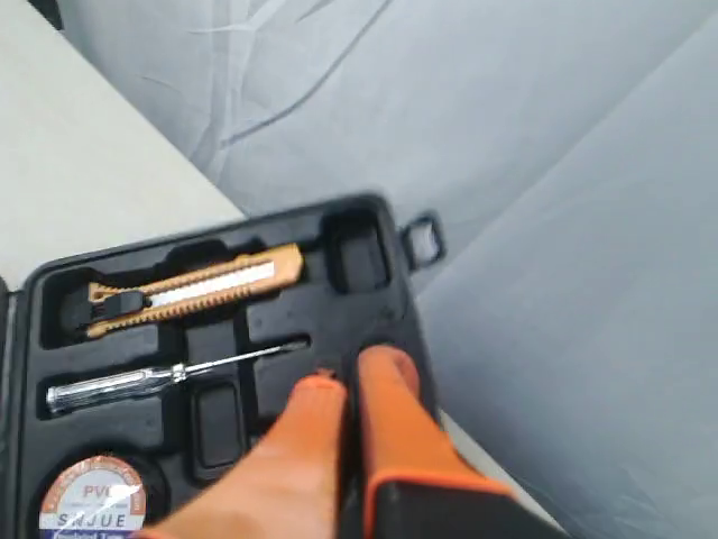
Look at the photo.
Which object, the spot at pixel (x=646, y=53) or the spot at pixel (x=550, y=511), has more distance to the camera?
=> The spot at pixel (x=550, y=511).
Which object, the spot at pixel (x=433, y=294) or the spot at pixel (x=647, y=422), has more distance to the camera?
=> The spot at pixel (x=433, y=294).
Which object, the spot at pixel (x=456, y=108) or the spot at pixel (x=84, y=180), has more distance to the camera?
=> The spot at pixel (x=84, y=180).
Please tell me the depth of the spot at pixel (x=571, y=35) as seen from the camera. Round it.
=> That's 27 centimetres.
